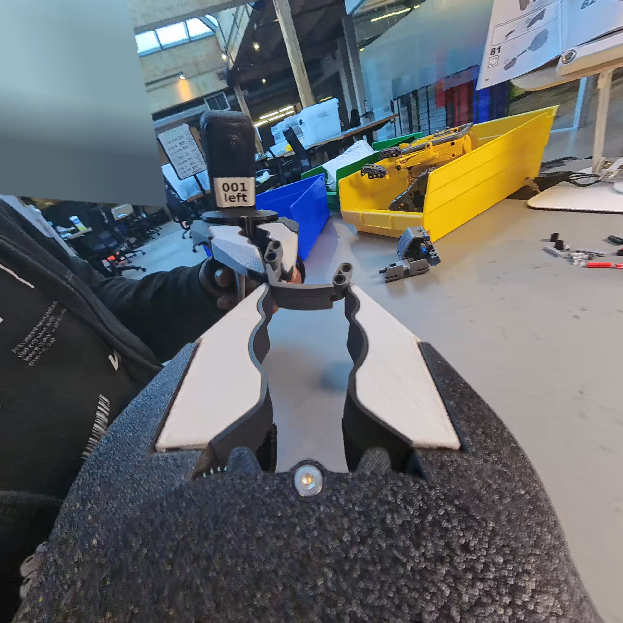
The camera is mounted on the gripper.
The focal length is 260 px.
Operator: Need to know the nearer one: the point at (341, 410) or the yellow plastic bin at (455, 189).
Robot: the point at (341, 410)
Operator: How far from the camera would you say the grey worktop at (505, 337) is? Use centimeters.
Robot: about 22.2 centimeters
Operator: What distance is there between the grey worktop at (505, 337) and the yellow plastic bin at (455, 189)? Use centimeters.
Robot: about 24.4 centimeters
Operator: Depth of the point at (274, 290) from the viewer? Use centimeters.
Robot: about 13.8 centimeters
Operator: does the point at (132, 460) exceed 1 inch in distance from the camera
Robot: yes
